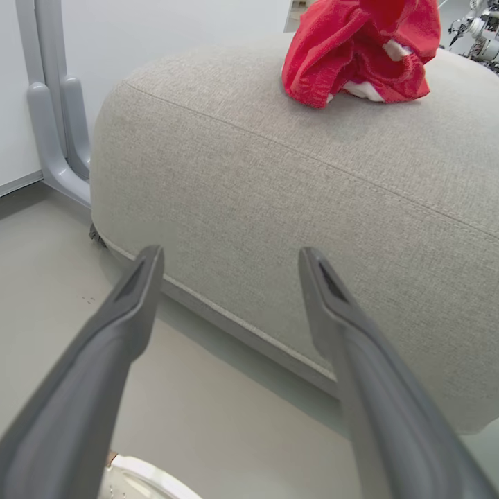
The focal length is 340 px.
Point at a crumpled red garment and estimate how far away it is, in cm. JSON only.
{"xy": [357, 52], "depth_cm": 32.2}
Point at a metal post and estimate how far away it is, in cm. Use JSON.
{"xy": [55, 110], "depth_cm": 61.4}
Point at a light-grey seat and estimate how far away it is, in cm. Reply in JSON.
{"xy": [332, 186], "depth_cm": 29.7}
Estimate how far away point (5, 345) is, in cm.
45.4
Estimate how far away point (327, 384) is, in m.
0.406
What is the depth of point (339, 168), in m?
0.299
